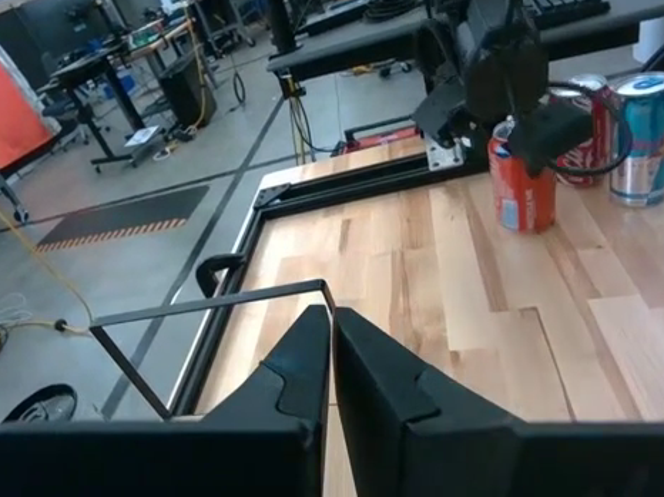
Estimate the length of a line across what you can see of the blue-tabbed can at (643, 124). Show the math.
Real span: about 13.7 cm
Opposite edges: (642, 206), (644, 75)
Apparent span = sqrt((644 - 642)^2 + (206 - 75)^2) = 131 px
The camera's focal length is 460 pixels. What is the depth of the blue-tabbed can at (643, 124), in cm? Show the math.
Distance from the camera = focal length * real span / apparent span = 460 * 13.7 / 131 = 48.1 cm
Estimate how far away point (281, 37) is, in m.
1.109
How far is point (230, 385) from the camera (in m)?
0.514
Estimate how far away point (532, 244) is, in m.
0.521
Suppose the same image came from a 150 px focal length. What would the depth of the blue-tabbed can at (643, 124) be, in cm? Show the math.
Distance from the camera = focal length * real span / apparent span = 150 * 13.7 / 131 = 15.7 cm
